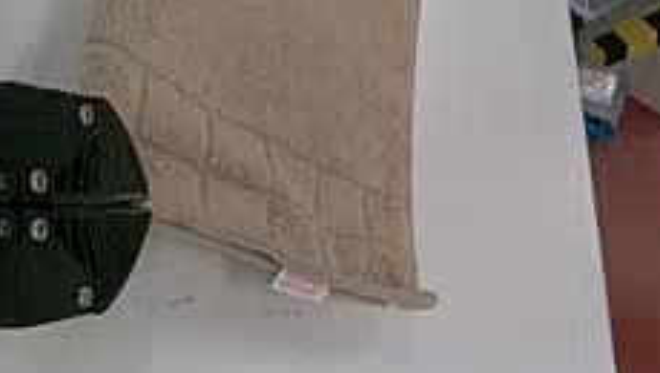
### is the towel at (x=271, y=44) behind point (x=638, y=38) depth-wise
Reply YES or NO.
NO

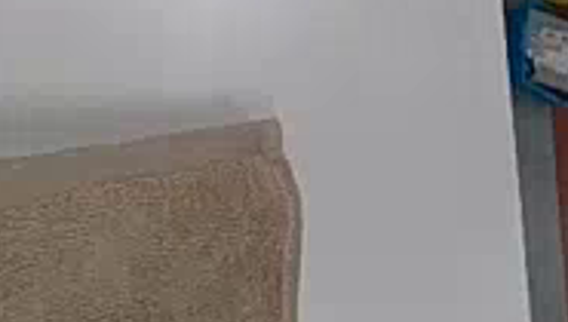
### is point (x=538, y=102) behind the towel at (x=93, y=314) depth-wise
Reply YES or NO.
YES

